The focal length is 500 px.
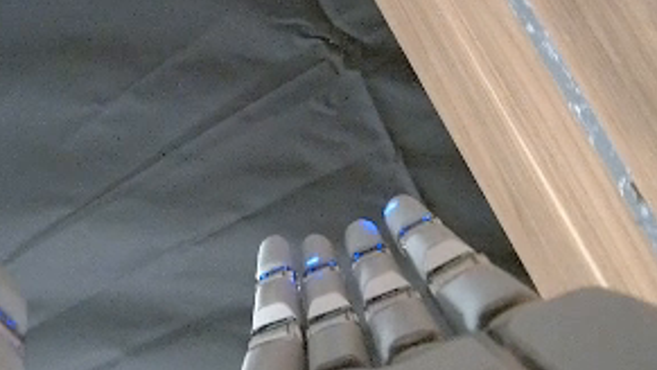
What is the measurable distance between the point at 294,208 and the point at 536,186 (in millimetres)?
272

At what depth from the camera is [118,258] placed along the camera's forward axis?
59.8 centimetres

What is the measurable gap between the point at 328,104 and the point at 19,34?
0.408 metres

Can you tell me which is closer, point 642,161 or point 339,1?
point 642,161

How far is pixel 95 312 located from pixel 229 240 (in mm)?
199

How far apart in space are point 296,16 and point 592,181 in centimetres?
38.4

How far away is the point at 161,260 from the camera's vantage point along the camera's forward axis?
23.35 inches

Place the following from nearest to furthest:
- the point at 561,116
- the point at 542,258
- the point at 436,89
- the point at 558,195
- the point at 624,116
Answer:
the point at 624,116 < the point at 561,116 < the point at 558,195 < the point at 542,258 < the point at 436,89

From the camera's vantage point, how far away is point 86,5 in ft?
2.019

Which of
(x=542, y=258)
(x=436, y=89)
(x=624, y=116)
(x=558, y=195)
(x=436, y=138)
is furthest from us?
(x=436, y=138)

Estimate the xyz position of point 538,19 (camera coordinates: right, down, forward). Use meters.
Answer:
(0.099, -0.072, 0.271)

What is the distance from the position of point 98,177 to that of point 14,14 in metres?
0.223

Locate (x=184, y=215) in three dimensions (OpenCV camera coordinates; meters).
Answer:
(-0.178, 0.035, 0.593)

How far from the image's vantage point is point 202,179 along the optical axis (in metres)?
0.593

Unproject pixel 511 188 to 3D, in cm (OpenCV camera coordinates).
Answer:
(15.0, 0.6, 44.9)

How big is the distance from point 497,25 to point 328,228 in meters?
0.308

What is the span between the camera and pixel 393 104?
581mm

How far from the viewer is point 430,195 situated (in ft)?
1.882

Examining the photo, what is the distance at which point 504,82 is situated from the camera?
34.9cm

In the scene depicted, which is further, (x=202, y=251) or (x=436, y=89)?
(x=202, y=251)

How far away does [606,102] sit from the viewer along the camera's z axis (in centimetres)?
25.2

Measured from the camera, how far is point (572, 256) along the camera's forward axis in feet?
1.275

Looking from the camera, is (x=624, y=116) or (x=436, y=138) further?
(x=436, y=138)
